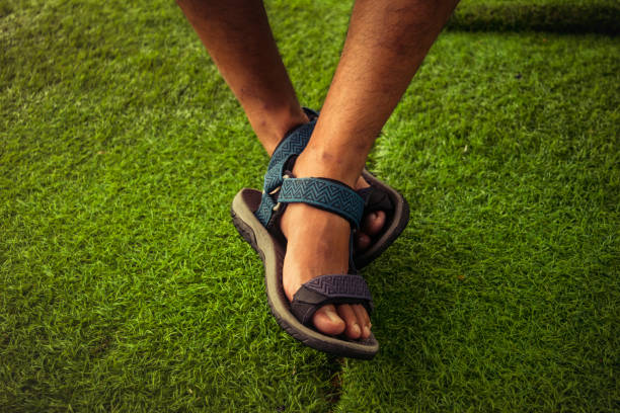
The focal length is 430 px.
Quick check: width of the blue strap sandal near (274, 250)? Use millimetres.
That'd be about 113 mm.
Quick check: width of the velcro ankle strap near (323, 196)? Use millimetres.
That'd be about 33 mm.
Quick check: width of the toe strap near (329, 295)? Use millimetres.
That'd be about 29 mm.
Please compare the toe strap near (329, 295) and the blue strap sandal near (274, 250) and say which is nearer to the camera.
It's the toe strap.
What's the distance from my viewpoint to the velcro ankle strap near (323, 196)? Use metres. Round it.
It's roughly 0.47 m from the lens.
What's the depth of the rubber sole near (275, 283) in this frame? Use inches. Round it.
Around 19 in.
